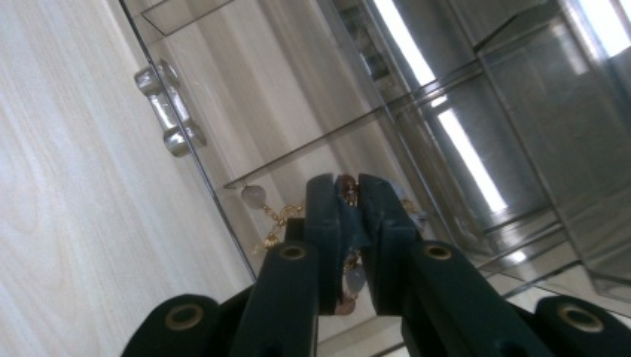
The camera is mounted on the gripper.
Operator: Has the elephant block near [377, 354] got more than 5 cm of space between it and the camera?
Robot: Not in the image.
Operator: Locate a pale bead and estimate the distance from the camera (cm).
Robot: [253, 197], 12.4 cm
